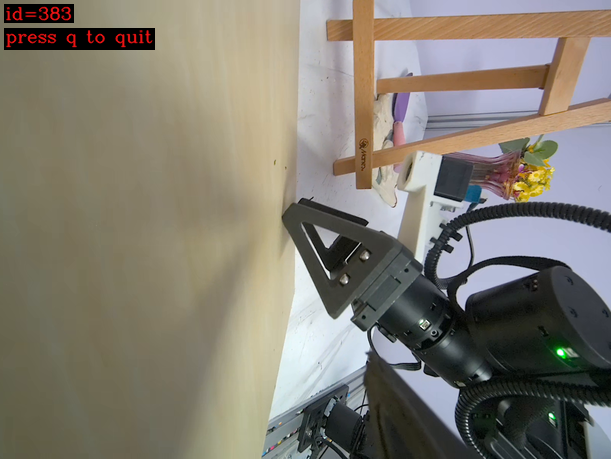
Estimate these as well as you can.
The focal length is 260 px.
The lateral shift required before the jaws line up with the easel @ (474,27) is 203 millimetres to the right.
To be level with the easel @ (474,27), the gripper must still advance 262 millimetres.
